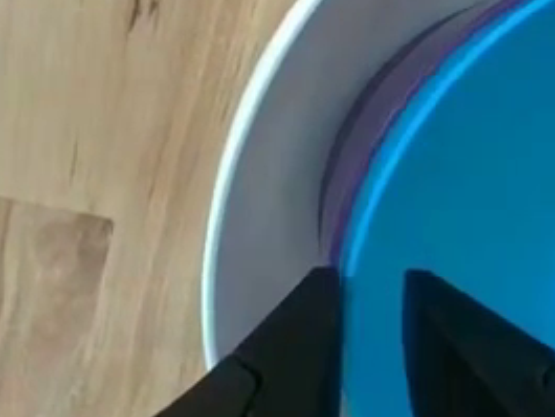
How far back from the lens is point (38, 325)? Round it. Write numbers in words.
Six inches.
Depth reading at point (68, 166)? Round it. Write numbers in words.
Six inches.
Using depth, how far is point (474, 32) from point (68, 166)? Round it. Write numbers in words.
Four inches.
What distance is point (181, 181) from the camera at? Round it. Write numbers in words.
Six inches.
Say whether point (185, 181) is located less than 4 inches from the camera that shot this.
Nope.
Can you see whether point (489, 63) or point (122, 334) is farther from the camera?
Point (122, 334).
